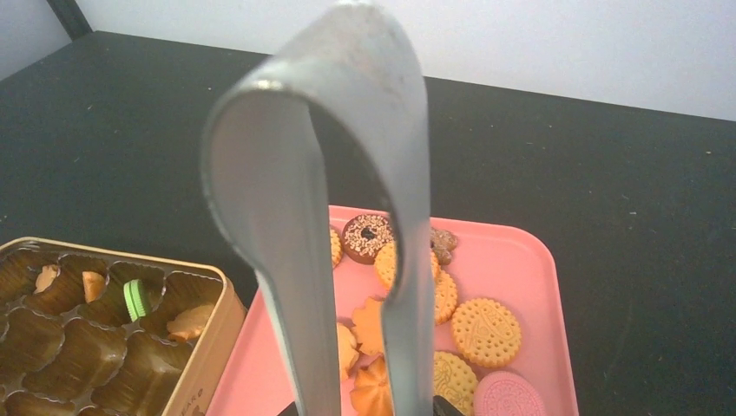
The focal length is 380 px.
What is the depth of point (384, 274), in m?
0.273
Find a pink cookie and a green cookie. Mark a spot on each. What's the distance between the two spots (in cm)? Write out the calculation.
Pink cookie: pixel (508, 395), depth ~ 22.5 cm
Green cookie: pixel (134, 299), depth ~ 24.2 cm
Gap across the image ~ 24.2 cm
Depth gap = 24.2 - 22.5 = 1.7 cm
Total distance = sqrt(gap across the image**2 + depth gap**2) = sqrt(24.2**2 + 1.7**2) = 24.3 cm
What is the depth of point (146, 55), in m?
0.579
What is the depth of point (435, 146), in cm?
40.1
